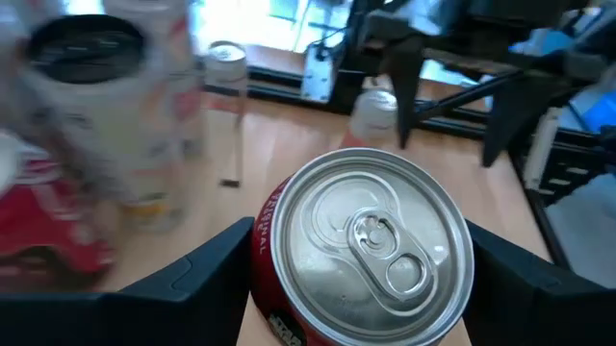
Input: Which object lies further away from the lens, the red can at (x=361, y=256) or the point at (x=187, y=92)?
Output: The point at (x=187, y=92)
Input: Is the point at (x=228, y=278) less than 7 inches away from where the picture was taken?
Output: Yes
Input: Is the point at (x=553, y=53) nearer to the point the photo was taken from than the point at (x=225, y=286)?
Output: No
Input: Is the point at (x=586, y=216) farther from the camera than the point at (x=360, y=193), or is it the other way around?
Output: The point at (x=586, y=216)
